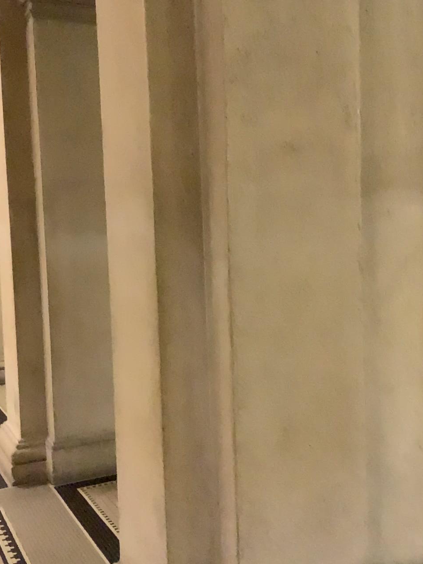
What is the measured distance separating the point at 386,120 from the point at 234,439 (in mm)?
1289

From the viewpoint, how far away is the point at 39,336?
4732mm

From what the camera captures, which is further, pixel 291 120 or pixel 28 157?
pixel 28 157

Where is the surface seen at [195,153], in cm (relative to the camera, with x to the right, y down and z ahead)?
(-6, -43, 239)

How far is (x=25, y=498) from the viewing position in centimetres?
434

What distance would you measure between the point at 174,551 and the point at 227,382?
2.17 ft

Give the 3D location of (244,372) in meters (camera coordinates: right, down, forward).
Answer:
(0.11, 0.29, 2.29)

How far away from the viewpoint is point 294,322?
236 cm

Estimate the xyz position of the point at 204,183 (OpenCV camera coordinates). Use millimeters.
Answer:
(-22, -326, 2341)

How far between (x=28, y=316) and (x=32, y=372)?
0.39 meters

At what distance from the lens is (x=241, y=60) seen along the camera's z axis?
2.23 m

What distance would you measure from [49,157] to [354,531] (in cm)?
312

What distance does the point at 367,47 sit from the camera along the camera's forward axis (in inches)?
99.4

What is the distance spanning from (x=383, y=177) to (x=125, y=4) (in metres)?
1.10

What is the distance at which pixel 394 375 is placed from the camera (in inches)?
106

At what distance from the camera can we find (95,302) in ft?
15.7

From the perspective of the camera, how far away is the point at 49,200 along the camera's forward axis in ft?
15.2

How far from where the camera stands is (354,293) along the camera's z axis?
2.49 metres

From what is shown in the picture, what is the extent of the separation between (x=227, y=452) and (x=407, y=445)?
0.84m

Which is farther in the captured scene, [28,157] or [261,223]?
[28,157]
